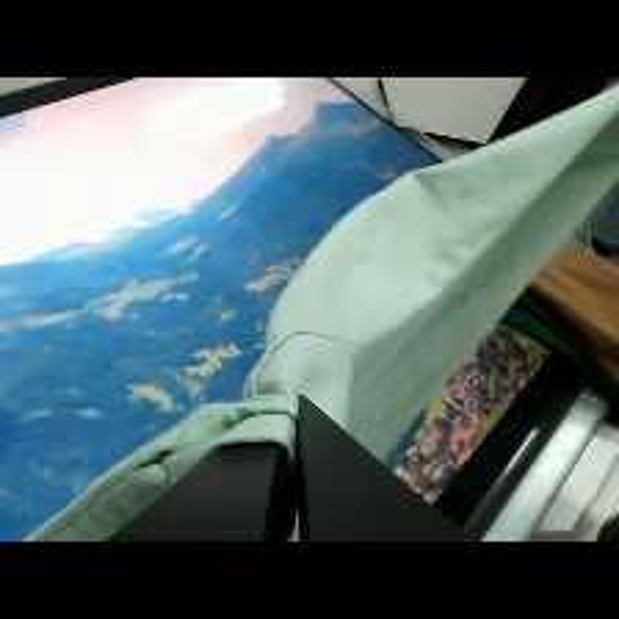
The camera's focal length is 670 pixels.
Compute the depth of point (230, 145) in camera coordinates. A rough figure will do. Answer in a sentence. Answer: The camera sees point (230, 145) at a depth of 43 in.
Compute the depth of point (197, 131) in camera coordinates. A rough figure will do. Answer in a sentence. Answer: The camera sees point (197, 131) at a depth of 43 in.
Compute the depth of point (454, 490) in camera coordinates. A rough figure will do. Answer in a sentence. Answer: The camera sees point (454, 490) at a depth of 31 in.
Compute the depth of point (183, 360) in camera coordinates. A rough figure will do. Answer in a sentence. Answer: The camera sees point (183, 360) at a depth of 31 in.
